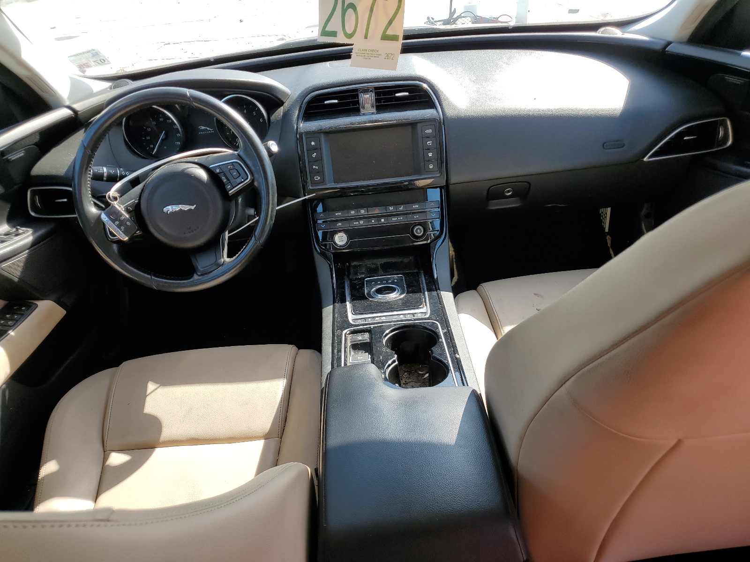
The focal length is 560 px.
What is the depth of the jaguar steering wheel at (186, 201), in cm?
105.4
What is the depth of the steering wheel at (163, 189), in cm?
105.4
